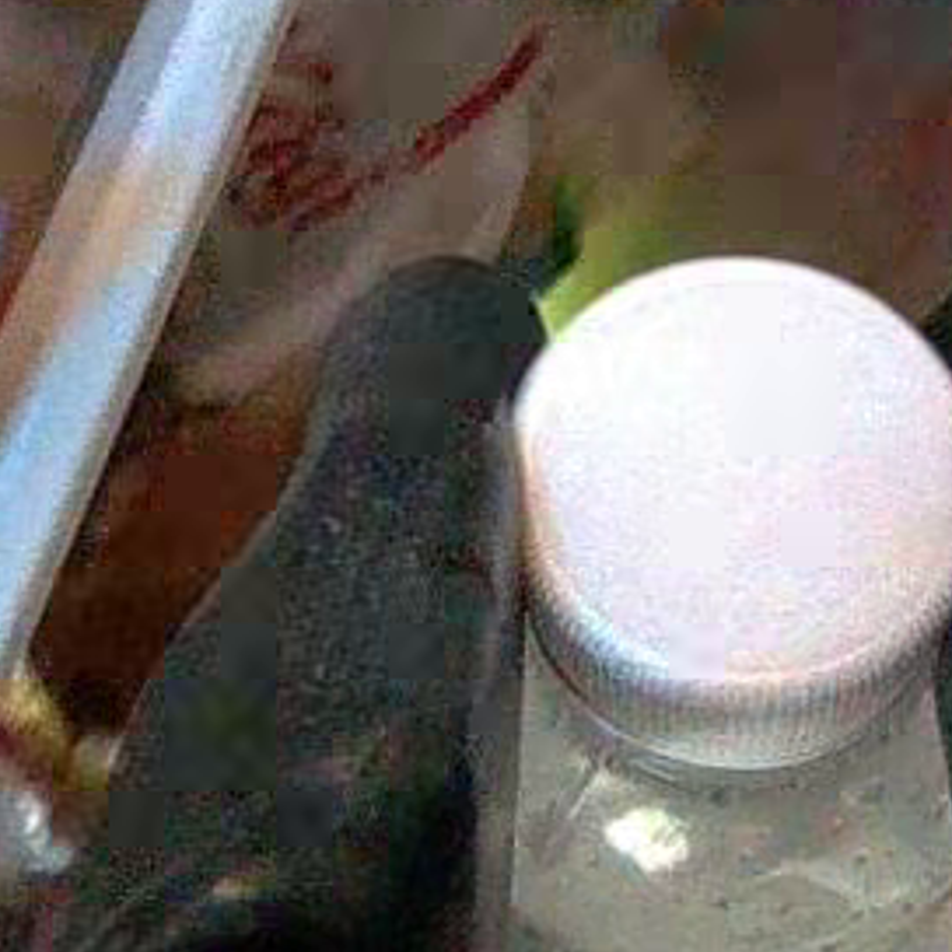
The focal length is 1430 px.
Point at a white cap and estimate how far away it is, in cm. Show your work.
Location: (747, 446)
Opposite edges: (734, 262), (774, 764)
Size in the image = sqrt((774 - 734)^2 + (764 - 262)^2) = 504 px
Actual size: about 3.0 cm
Distance = focal length * actual size / size in the image = 1430 * 3.0 / 504 = 8.5 cm
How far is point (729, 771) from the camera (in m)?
0.08
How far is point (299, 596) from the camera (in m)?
0.07
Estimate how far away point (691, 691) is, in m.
0.08
